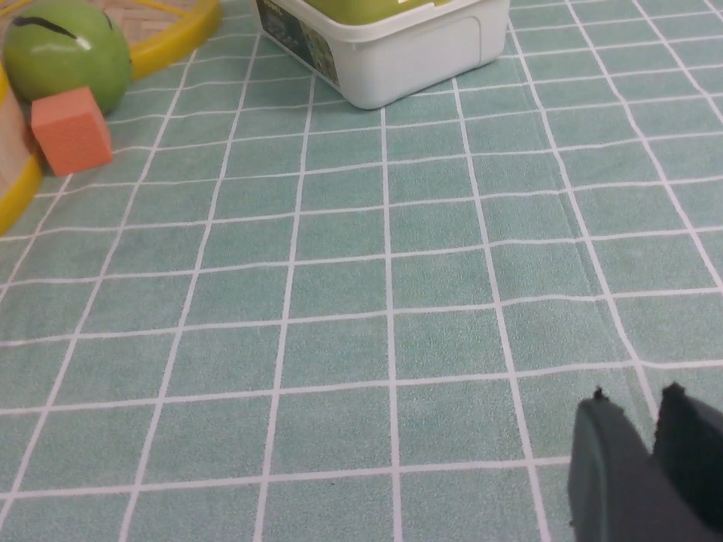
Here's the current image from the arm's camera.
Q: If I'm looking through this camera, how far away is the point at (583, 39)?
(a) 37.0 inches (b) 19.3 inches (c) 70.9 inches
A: b
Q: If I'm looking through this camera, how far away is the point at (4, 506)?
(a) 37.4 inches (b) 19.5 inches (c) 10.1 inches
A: c
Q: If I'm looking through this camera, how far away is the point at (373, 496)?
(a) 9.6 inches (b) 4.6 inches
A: a
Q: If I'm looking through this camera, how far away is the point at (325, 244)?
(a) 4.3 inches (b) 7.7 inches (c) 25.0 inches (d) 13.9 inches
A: d
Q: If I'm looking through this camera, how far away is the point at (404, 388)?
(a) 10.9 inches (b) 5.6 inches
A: a
